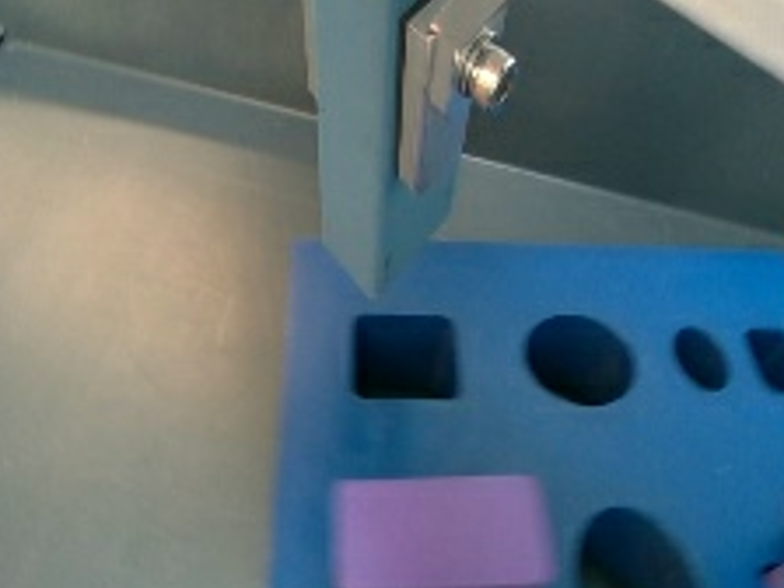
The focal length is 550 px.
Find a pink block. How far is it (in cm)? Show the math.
Pixel: (414, 561)
Edges: (334, 561), (554, 561)
Span in pixels = 554 - 334 = 220 px
Real span ≈ 5.5 cm
Depth = focal length * real span / span in pixels = 550 * 5.5 / 220 = 13.8 cm
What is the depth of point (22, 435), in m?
0.25
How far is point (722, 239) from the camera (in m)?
0.32
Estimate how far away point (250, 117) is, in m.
0.36
